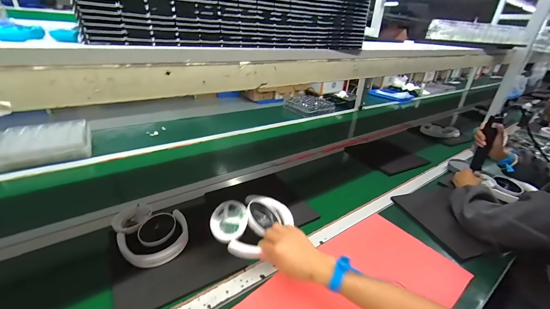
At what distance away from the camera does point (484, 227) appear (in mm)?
661

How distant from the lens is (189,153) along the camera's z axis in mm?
1229

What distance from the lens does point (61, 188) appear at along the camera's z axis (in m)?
1.037

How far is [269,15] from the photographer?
36.3cm

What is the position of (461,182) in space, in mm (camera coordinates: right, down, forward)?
(674, 102, 910)

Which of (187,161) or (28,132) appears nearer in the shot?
(28,132)

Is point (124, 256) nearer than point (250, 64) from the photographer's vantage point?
No

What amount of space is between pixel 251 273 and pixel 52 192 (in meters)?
0.965

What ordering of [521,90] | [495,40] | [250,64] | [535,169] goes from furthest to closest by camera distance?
[495,40] → [521,90] → [535,169] → [250,64]

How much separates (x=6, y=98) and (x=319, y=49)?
0.402 meters

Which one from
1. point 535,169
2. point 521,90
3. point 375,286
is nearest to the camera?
point 375,286

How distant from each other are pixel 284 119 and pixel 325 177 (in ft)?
2.805

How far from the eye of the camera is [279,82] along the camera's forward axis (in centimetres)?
40.8

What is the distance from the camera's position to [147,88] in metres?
0.299

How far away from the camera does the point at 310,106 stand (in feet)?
5.163

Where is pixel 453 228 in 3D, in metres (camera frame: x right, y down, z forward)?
(0.521, 0.215, 0.733)

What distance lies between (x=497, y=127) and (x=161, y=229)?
1047 mm

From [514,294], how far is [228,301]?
0.835 metres

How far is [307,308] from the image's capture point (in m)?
0.490

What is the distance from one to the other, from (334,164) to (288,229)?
25.18 inches

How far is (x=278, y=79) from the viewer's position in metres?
0.405

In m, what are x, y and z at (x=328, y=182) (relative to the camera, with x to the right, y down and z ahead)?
(0.232, 0.122, 1.088)

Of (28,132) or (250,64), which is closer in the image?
(250,64)
